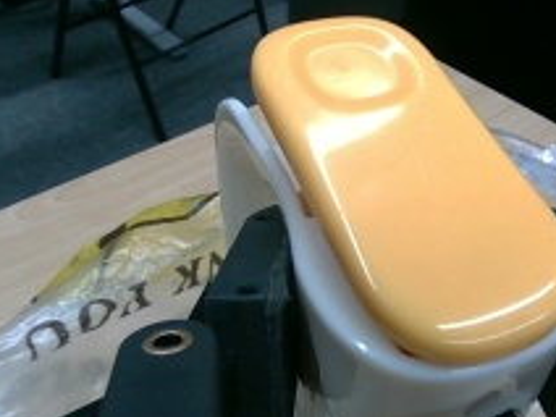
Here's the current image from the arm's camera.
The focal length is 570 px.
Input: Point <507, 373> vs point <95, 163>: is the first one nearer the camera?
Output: yes
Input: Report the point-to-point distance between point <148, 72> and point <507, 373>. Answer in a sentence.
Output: I get 177.4 cm.
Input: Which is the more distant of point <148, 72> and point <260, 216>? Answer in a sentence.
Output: I think point <148, 72>.
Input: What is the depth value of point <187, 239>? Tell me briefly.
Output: Roughly 28.3 cm.
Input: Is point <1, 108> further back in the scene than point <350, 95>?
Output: yes
